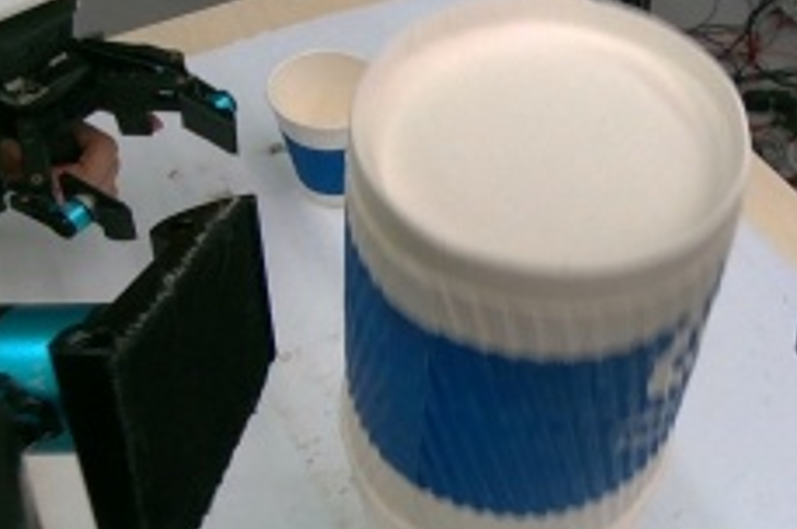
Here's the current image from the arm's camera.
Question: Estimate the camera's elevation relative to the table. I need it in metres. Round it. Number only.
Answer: 0.43

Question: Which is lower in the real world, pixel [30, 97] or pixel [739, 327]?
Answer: pixel [739, 327]

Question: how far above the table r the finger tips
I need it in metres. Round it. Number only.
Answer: 0.33

